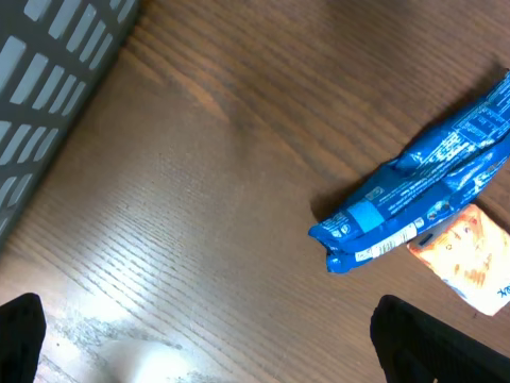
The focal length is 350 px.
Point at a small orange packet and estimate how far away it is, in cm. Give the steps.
Position in the image: (480, 261)
Endpoints: (449, 285), (500, 228)
Apparent size = √((500 - 449)² + (285 - 228)²) = 76 px
Real size ≈ 5.6 cm
Depth = focal length · real size / apparent size = 350 · 5.6 / 76 = 25.8 cm
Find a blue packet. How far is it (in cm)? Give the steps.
Position in the image: (421, 187)
Endpoints: (404, 151), (452, 213)
Apparent size = √((452 - 404)² + (213 - 151)²) = 78 px
Real size ≈ 5.7 cm
Depth = focal length · real size / apparent size = 350 · 5.7 / 78 = 25.6 cm
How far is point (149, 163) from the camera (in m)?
0.285
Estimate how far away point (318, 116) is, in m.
0.278
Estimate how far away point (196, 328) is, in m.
0.294
